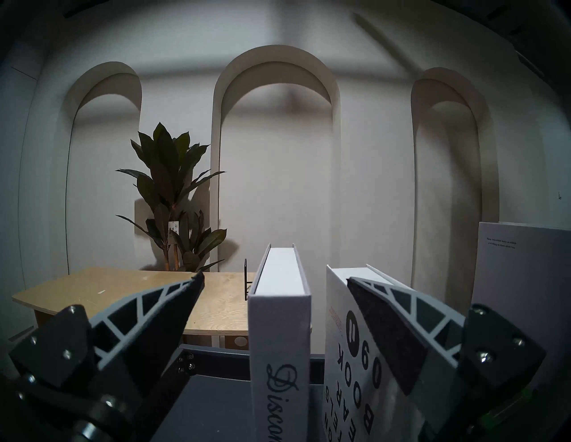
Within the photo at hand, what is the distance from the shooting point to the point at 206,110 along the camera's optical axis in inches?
50.37

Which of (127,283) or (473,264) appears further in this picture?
(473,264)

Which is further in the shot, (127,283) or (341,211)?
(341,211)

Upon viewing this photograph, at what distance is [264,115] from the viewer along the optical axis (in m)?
1.48

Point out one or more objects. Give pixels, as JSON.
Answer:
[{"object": "yearbook", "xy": [339, 354]}]

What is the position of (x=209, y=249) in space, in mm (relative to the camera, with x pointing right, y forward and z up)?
(-423, 1275, -179)

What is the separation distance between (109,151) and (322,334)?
6.803 ft

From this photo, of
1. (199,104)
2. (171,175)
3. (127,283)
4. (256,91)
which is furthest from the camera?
(256,91)

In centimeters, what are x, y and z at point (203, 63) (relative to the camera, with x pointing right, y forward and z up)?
(-50.3, 127.2, 101.1)

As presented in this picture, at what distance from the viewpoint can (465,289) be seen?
154.7cm

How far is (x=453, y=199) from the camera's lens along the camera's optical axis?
1.53 m

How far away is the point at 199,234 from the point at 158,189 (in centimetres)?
33.4

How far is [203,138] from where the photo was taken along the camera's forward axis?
1.28 meters

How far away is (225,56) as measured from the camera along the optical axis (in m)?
1.27

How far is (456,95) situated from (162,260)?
8.398ft

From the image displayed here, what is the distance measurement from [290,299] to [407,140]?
156.8 centimetres

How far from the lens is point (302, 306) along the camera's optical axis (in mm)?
98

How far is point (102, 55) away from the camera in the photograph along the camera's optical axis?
1.24m
